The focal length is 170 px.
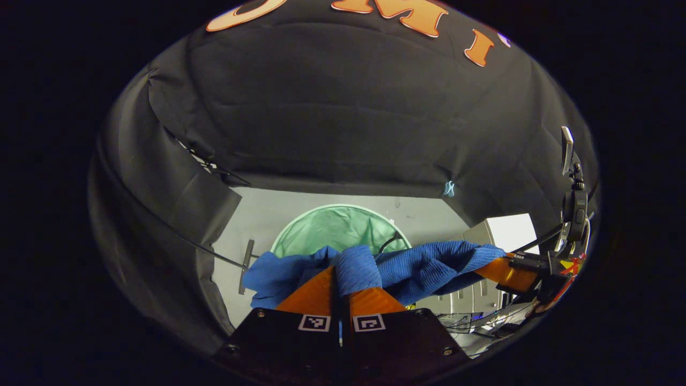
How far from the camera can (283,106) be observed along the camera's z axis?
1.776 ft

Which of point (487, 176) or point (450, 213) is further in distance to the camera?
point (450, 213)

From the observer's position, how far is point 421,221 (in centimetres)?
96.8

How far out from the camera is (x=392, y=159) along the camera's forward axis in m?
0.817

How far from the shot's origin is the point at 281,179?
86.9 centimetres

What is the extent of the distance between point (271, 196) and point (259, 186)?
0.101 metres

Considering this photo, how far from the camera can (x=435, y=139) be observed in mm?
695

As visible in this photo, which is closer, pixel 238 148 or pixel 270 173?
pixel 238 148

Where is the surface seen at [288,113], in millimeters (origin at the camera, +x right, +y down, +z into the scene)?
(-209, -356, 568)

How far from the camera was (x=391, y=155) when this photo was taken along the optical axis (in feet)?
2.599

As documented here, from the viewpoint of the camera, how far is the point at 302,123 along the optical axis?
0.614m

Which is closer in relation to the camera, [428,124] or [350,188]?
[428,124]

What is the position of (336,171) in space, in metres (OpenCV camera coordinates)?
(-0.029, -0.135, 0.875)

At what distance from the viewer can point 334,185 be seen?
3.089 ft

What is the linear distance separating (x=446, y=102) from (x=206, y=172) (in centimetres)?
111.0

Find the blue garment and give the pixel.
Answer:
[429,268]

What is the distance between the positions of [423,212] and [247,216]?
103.5cm

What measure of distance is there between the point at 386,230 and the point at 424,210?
2.305 feet
